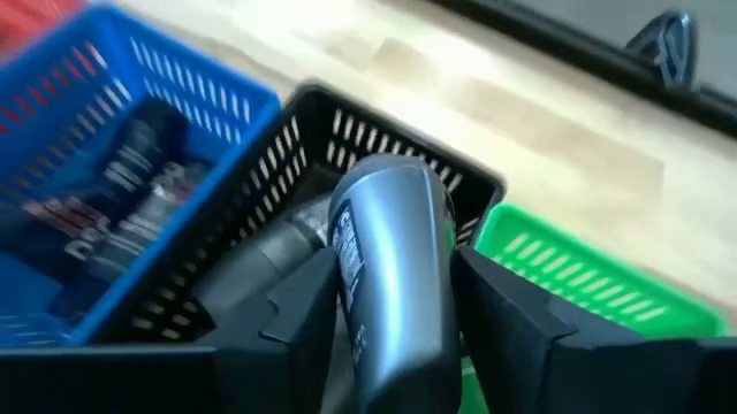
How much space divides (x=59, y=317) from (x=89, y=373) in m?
0.188

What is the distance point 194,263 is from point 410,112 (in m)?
0.168

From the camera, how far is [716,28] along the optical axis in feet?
1.099

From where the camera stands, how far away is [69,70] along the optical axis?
0.187 meters

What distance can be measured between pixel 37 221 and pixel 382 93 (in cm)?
20.3

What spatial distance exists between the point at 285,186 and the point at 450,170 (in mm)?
89

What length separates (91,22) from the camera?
0.187 meters

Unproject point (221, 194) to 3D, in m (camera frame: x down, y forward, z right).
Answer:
(-0.005, 0.159, -0.062)

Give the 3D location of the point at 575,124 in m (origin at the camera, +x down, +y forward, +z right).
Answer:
(-0.060, 0.272, 0.152)

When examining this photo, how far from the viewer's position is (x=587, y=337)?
0.058 metres

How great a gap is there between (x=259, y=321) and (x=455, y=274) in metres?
0.055

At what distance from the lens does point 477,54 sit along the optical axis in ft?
0.948

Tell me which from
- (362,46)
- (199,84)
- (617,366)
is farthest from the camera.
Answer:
(362,46)

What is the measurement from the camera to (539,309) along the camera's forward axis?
0.225 feet

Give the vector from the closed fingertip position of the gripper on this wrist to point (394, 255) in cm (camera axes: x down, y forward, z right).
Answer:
(-0.7, -2.5, -0.4)

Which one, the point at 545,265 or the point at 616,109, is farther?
the point at 616,109

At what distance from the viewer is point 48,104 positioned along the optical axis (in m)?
0.186

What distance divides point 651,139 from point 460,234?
198 mm

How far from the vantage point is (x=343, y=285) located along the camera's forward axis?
0.301 ft

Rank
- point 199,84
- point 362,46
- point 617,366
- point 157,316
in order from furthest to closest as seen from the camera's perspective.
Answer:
1. point 362,46
2. point 199,84
3. point 157,316
4. point 617,366

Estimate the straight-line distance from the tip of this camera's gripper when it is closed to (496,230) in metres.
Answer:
0.085

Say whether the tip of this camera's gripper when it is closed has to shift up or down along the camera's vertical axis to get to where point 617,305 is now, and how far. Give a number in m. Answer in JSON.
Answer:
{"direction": "down", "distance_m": 0.030}

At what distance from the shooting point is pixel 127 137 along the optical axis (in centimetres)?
18.8

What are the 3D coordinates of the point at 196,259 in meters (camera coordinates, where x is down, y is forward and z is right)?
(0.023, 0.161, -0.074)

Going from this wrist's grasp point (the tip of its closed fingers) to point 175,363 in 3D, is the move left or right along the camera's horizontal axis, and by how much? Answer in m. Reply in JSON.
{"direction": "left", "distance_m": 0.028}

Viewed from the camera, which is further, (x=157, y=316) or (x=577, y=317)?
(x=157, y=316)

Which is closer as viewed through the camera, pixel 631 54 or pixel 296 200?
pixel 296 200
